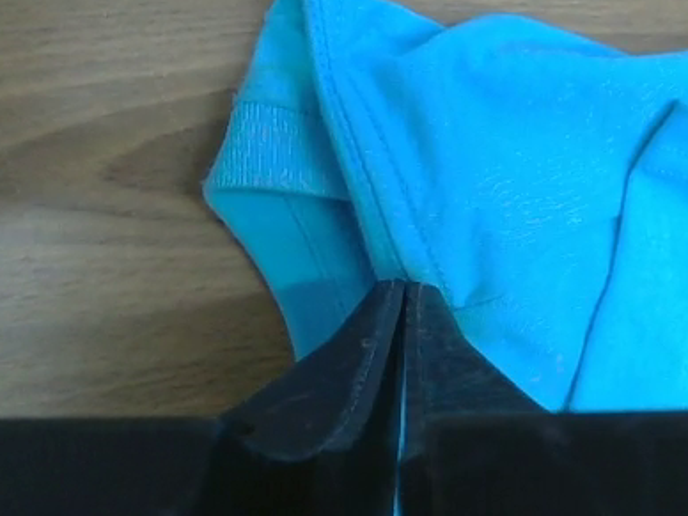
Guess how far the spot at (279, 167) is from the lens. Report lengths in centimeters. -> Around 14.6cm.
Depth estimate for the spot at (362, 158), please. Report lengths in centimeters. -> About 14.5cm from the camera.
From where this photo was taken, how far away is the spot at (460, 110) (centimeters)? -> Its depth is about 15.4cm.
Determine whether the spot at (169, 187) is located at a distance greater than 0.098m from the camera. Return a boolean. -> True
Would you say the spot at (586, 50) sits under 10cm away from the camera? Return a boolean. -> False
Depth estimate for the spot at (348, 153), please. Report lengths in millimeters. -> 144mm.
